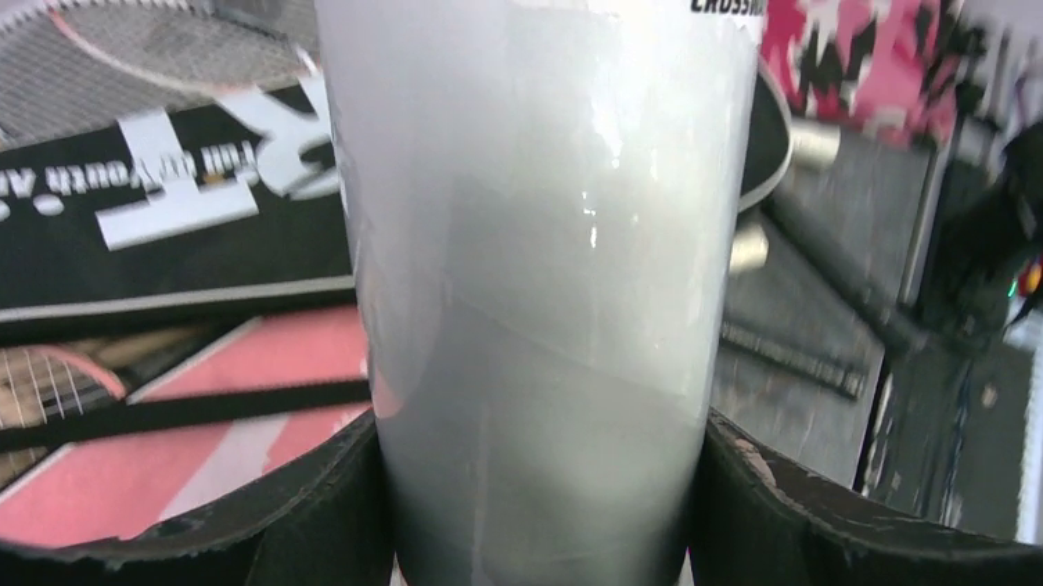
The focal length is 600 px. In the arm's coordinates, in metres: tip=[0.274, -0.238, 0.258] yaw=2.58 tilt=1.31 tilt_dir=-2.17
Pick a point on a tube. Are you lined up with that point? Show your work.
Tube: at (543, 117)
Going straight down, the gripper lands at: (543, 409)
Offset right in the image ≈ -0.010 m
Offset up in the image ≈ 0.006 m
Image right, in the arm's axes = (cos(yaw), sin(yaw)) = (cos(2.58), sin(2.58)) = (-0.846, 0.533)
Image up, in the arm's axes = (-sin(yaw), cos(yaw)) = (-0.533, -0.846)
Move = offset right * image right + offset up * image up = -0.010 * (-0.846, 0.533) + 0.006 * (-0.533, -0.846) = (0.005, -0.010) m
New position = tip + move = (0.274, -0.238) + (0.005, -0.010) = (0.279, -0.248) m
Distance to move = sqrt(0.005^2 + (-0.010)^2) = 0.011 m
Lined up (within 0.02 m)? 0.011 < 0.02, so yes
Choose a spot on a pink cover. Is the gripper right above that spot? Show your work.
Pink cover: at (119, 484)
Going straight down, the gripper lands at: (543, 409)
Offset right in the image ≈ -0.203 m
Offset up in the image ≈ 0.014 m (as if seen from straight overhead; perspective puts the point's pixel below the landing spot)
Image right, in the arm's axes = (cos(yaw), sin(yaw)) = (cos(2.58), sin(2.58)) = (-0.846, 0.533)
Image up, in the arm's axes = (-sin(yaw), cos(yaw)) = (-0.533, -0.846)
Move = offset right * image right + offset up * image up = -0.203 * (-0.846, 0.533) + 0.014 * (-0.533, -0.846) = (0.164, -0.120) m
New position = tip + move = (0.274, -0.238) + (0.164, -0.120) = (0.438, -0.358) m
Distance to move = sqrt(0.164^2 + (-0.120)^2) = 0.203 m
Lined up (within 0.02 m)? 0.203 >= 0.02, so no
